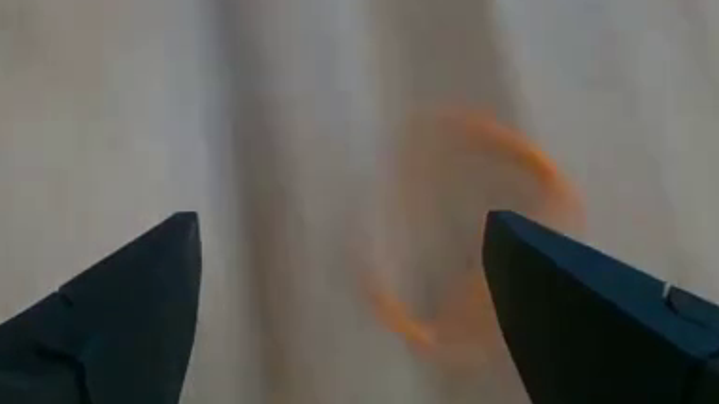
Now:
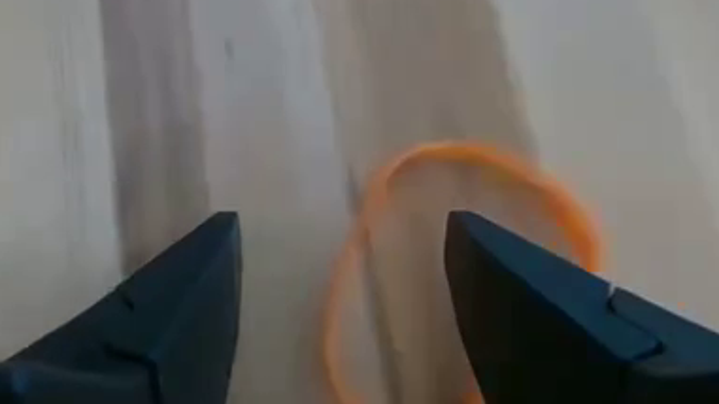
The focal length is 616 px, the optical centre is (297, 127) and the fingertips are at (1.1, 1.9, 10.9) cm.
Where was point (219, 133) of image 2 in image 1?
[285, 110]
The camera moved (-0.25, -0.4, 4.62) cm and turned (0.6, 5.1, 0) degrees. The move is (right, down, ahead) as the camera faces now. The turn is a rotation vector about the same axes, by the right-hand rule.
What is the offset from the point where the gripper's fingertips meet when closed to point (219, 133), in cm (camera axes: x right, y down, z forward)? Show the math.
Same point in image 1: (285, 110)
Lens distortion: small
Without the rotation = (285, 110) rotated by (-0.6, -5.1, 0) degrees = (230, 116)
Disparity in y = 116 − 133 = -17 px
Pixels from centre = 116 − 127 = -11 px
Depth = (focal length × move down − pixels from centre × move ahead) ÷ disparity = (616 × (-0.4) − (-11) × 4.62) ÷ (-17) = (-246.4 − (-50.82)) ÷ (-17) = -195.58 ÷ (-17) = 11.5 cm
Right of the camera = (x − centre x) × depth ÷ focal length = (219 − 297) × 11.5 ÷ 616 = -1.5 cm
Down from the camera = (y − centre y) × depth ÷ focal length = (133 − 127) × 11.5 ÷ 616 = 0.1 cm
From the fingertips = (right, down, depth) − fingertips = (-1.5, 0.1, 11.5) − (1.1, 1.9, 10.9) = (-2.6, -1.8, 0.6) cm
Between the fingers? maybe
